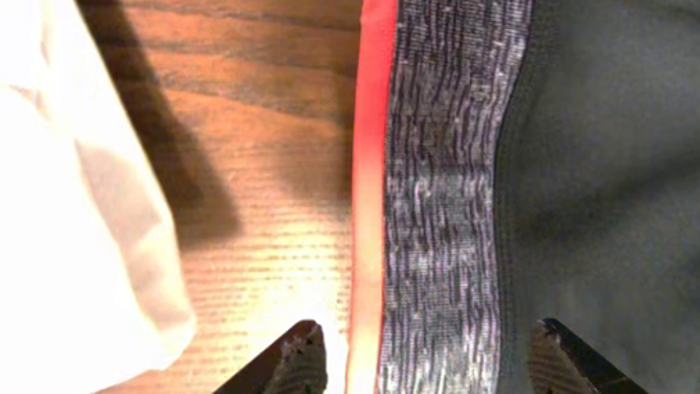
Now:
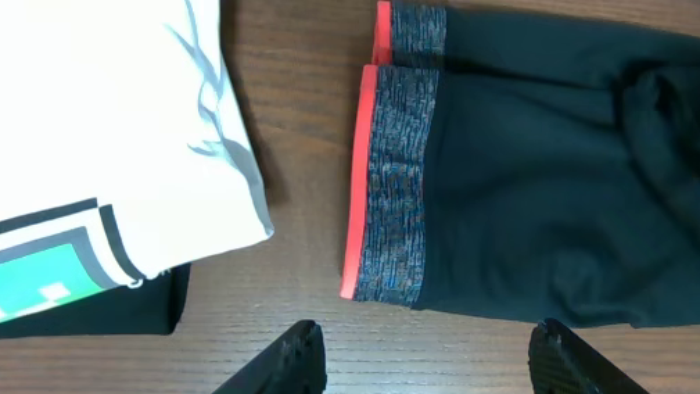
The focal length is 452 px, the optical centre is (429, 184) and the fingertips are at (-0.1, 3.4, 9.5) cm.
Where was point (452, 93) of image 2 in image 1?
[557, 20]
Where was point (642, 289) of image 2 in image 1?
out of view
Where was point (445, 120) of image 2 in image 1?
[540, 71]
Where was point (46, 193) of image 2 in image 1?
out of view
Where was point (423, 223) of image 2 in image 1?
[496, 293]
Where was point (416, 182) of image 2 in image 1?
[481, 208]
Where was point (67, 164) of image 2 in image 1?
out of view
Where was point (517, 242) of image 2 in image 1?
[657, 298]
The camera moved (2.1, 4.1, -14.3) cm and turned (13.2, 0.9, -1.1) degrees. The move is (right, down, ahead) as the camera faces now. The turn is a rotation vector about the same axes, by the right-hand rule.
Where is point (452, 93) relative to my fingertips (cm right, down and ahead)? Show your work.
In image 1: (557, 20)
Lens distortion: small
Corrected for the turn = (557, 20) rotated by (-13.2, -0.9, 1.1) degrees = (545, 133)
Shift in x = 545 - 452 = 93 px
Pixels from centre = 545 - 429 = 116 px
Depth = (focal length × move right - pixels from centre × move ahead) / shift = (452 × 2.1 - 116 × (-14.3)) / 93 = (949.2 - (-1658.8)) / 93 = 2608 / 93 = 28.0 cm
Right of the camera = (x - centre x) × depth / focal length = (452 - 429) × 28.0 / 452 = 1.4 cm
Down from the camera = (y - centre y) × depth / focal length = (93 - 184) × 28.0 / 452 = -5.6 cm
From the fingertips = (right, down, depth) - fingertips = (1.4, -5.6, 28.0) - (-0.1, 3.4, 9.5) = (1.5, -9.0, 18.5) cm
Between the fingers? no
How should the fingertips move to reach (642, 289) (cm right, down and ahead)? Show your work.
In image 1: out of view, so can't triangulate
Depth ≈ 30.8 cm
Right of the camera ≈ 14.7 cm
Down from the camera ≈ 7.2 cm
From the fingertips = (right, down, depth) - fingertips = (14.7, 7.2, 30.8) - (-0.1, 3.4, 9.5) = (14.8, 3.8, 21.3) cm
Between the fingers? no
